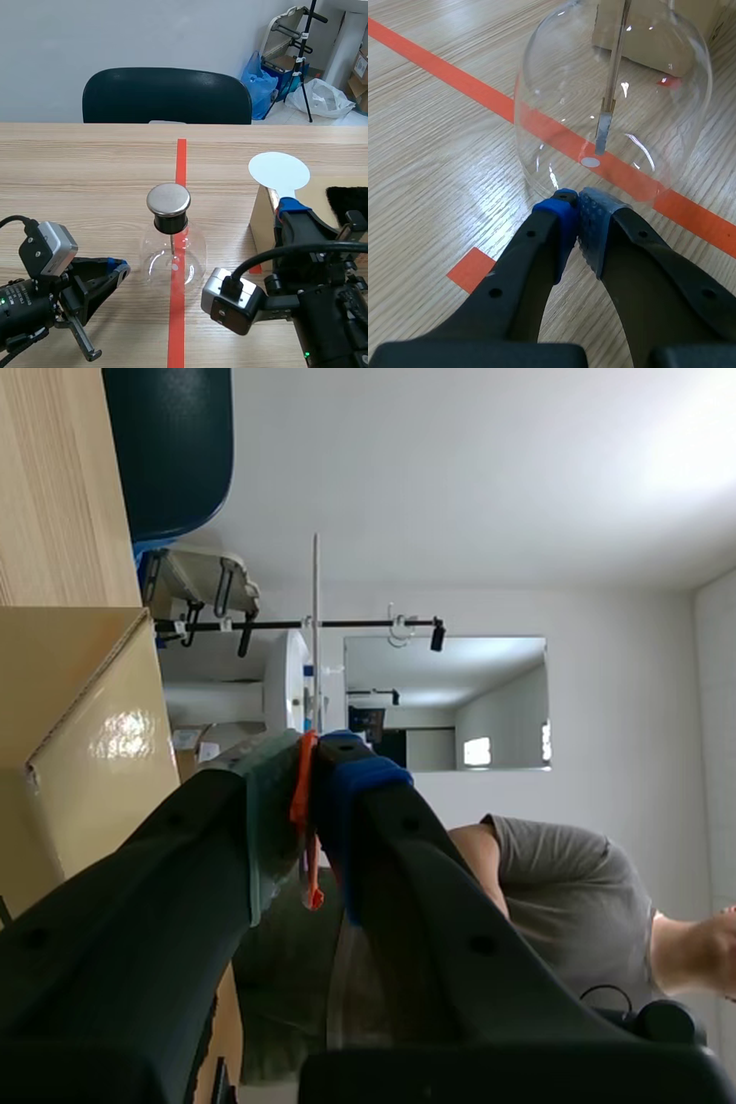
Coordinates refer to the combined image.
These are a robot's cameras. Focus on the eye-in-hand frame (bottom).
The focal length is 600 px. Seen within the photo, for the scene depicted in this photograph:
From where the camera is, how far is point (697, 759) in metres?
2.490

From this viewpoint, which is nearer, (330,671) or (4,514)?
(4,514)

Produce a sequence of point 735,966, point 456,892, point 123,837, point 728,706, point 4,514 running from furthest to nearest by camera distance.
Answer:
point 728,706
point 735,966
point 4,514
point 123,837
point 456,892

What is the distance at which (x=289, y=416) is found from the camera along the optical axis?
141.0 centimetres

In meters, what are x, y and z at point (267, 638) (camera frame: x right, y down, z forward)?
(-0.407, -0.395, 2.432)

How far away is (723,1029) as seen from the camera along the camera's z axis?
7.850ft

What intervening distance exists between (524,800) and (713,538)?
3.891 ft

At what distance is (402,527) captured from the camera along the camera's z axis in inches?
78.04

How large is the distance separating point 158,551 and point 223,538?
0.220 meters

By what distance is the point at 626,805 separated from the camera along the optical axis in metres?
2.489

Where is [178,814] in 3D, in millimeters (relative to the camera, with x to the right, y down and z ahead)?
(-29, 12, 91)

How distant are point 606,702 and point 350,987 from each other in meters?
1.907

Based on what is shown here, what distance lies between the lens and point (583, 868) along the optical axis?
3.046ft

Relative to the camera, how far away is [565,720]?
2517 mm

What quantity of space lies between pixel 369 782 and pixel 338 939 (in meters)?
0.994

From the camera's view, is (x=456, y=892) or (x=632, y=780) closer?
(x=456, y=892)

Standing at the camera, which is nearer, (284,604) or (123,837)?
(123,837)

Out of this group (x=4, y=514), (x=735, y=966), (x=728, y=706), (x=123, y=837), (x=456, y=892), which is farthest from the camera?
(x=728, y=706)

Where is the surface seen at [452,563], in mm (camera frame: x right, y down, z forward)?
(320, -650, 2257)

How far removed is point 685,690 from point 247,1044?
7.415 ft

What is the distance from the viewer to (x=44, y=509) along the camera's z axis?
34.7 centimetres

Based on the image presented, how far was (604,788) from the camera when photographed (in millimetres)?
2497

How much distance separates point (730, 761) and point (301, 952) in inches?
79.60
